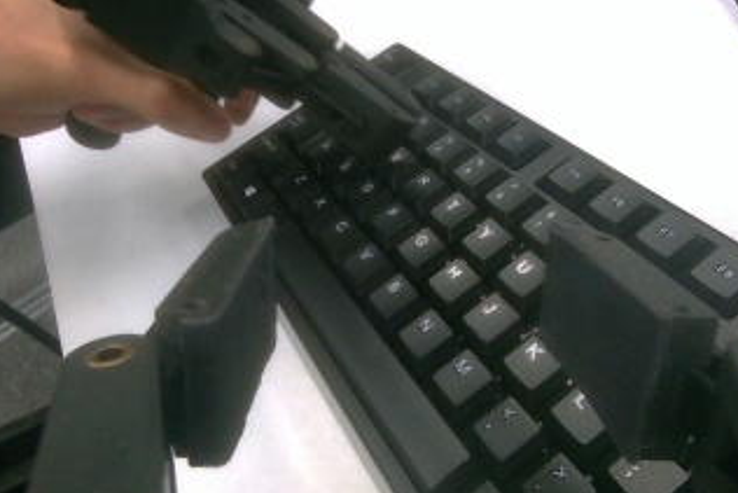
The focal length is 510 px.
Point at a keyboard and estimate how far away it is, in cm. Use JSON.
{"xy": [414, 232], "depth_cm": 19.5}
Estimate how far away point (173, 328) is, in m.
0.07
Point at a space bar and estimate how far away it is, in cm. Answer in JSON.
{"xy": [421, 438], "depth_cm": 14.6}
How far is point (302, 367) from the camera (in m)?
0.19
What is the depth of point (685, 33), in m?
0.25
